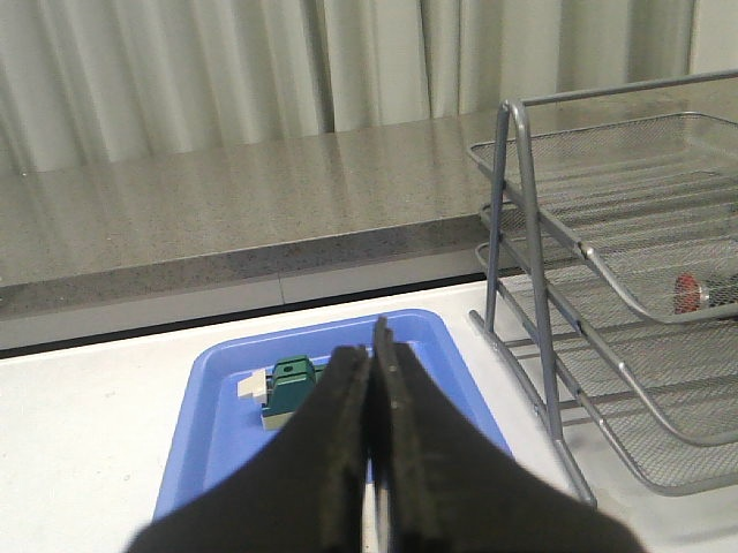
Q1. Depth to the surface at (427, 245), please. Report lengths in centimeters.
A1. 71.8 cm

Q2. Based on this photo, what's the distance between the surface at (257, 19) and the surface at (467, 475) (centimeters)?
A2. 123.9 cm

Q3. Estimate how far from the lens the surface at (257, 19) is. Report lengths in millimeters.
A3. 1174 mm

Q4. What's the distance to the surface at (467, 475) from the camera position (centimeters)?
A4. 6.9 cm

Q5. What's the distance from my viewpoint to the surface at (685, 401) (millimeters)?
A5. 471 mm

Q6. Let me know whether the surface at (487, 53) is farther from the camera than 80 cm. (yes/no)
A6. yes

